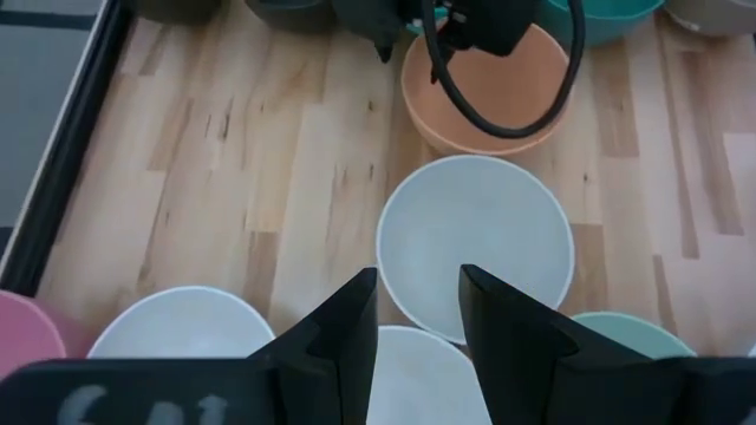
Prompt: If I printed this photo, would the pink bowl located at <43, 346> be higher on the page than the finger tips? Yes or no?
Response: no

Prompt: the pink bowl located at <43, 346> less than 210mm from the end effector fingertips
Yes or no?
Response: no

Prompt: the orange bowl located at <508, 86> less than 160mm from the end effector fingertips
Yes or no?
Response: no

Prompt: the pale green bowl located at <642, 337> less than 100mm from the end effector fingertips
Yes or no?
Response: no

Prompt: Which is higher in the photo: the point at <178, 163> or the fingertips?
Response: the point at <178, 163>

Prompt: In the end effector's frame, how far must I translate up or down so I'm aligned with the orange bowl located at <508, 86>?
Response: up 47mm

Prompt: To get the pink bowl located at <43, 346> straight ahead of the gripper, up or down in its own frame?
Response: down

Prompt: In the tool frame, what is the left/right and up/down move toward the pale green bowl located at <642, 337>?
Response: right 172mm and down 115mm

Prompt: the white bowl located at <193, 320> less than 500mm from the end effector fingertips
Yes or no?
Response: yes

